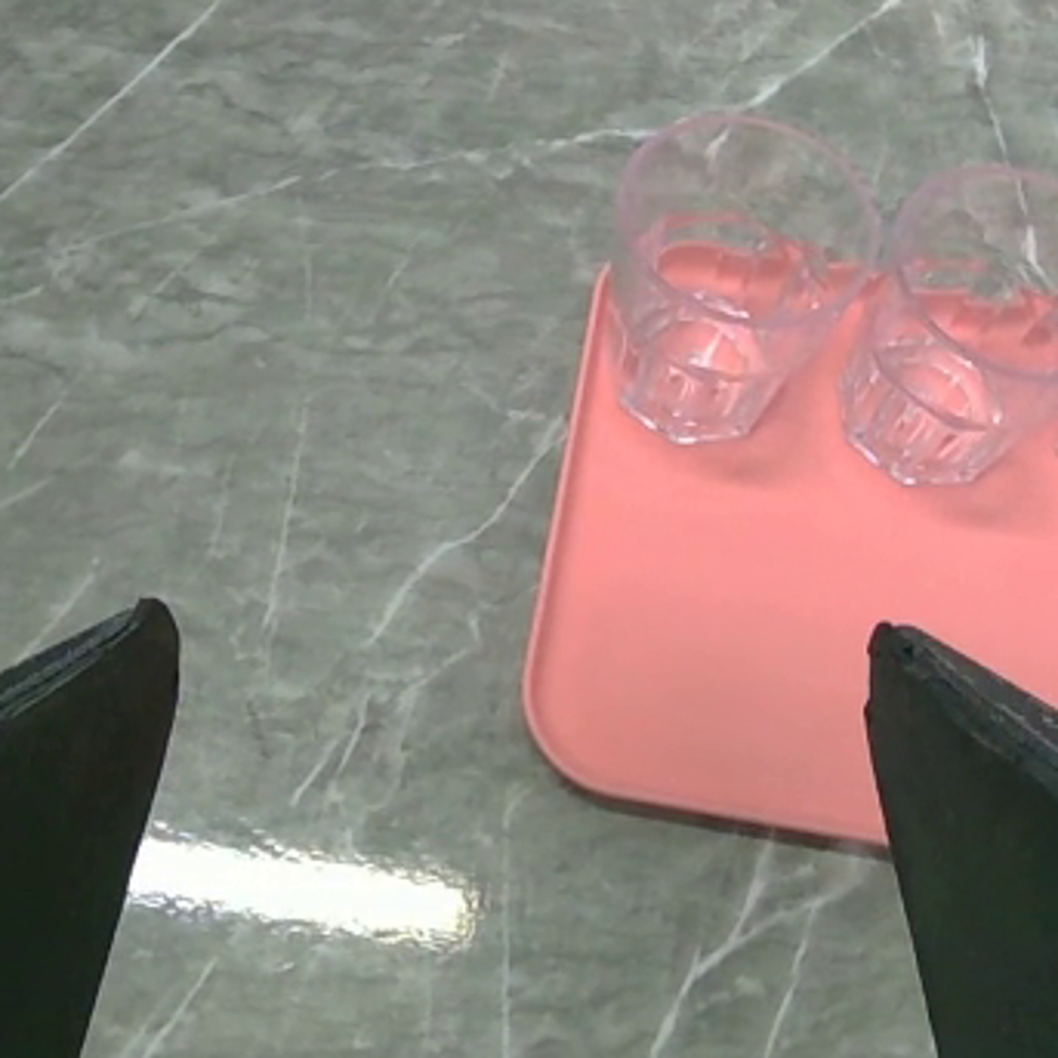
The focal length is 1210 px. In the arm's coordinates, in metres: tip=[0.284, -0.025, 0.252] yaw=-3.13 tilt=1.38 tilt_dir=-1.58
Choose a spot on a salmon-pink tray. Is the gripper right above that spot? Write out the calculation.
Salmon-pink tray: at (717, 578)
Where the gripper would land: (440, 944)
Offset right in the picture ≈ 0.087 m
Offset up in the picture ≈ 0.123 m
Picture right, in the arm's axes = (cos(yaw), sin(yaw)) = (cos(-3.13), sin(-3.13)) = (-1.000, -0.012)
Picture up, in the arm's axes = (-sin(yaw), cos(yaw)) = (0.012, -1.000)
Move = offset right × picture right + offset up × picture up = 0.087 × (-1.000, -0.012) + 0.123 × (0.012, -1.000) = (-0.086, -0.124) m
New position = tip + move = (0.284, -0.025) + (-0.086, -0.124) = (0.198, -0.149) m
Distance to move = √((-0.086)² + (-0.124)²) = 0.151 m
Lined up (within 0.02 m)? 0.151 ≥ 0.02, so no
